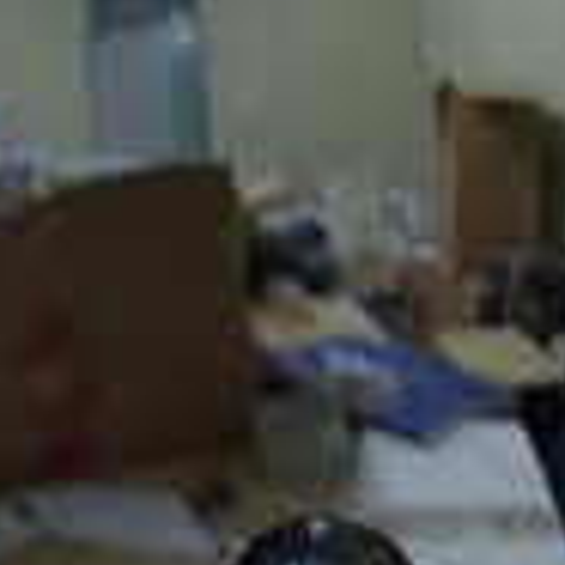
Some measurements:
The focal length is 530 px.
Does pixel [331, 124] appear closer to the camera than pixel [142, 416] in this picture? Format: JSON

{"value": false}

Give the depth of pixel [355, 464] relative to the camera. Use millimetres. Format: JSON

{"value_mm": 496}

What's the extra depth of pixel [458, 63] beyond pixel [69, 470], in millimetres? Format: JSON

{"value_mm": 2431}

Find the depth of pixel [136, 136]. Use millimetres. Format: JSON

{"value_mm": 3586}

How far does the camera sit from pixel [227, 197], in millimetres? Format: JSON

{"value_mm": 521}

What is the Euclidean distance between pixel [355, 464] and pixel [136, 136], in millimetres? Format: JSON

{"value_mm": 3506}

